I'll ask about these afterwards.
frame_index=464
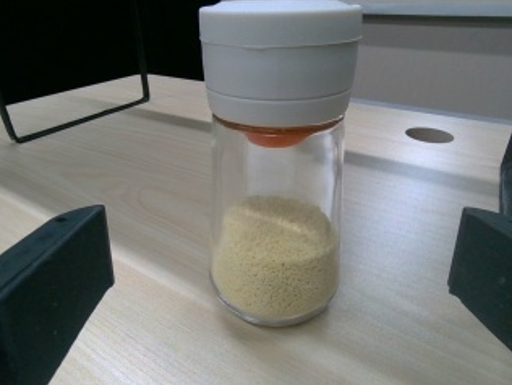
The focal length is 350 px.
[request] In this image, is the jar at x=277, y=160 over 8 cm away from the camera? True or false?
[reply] True
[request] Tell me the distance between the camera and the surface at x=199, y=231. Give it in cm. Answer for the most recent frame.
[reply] 23.3
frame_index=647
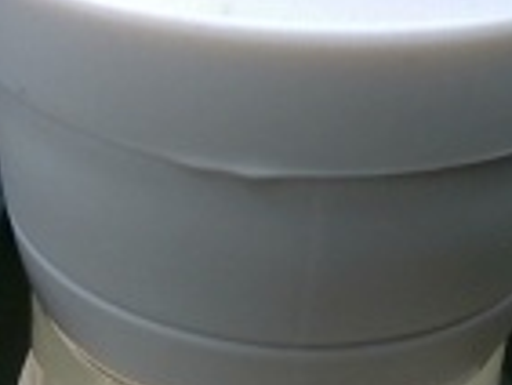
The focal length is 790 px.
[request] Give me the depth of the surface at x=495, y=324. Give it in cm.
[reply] 7.2
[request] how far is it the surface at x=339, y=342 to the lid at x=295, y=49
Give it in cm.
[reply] 2.4
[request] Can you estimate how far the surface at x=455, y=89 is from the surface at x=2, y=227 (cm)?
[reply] 4.8
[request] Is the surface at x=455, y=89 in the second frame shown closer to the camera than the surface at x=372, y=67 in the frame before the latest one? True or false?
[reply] True
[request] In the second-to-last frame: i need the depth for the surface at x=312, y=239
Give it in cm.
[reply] 14.4
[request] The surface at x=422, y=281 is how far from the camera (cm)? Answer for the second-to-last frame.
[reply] 19.4
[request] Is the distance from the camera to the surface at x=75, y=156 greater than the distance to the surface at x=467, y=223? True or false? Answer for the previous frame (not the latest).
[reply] True
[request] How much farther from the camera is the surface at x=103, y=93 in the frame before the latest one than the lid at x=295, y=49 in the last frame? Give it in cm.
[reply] 48.4
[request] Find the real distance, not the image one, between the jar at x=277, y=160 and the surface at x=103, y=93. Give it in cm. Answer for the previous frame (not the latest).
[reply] 49.3
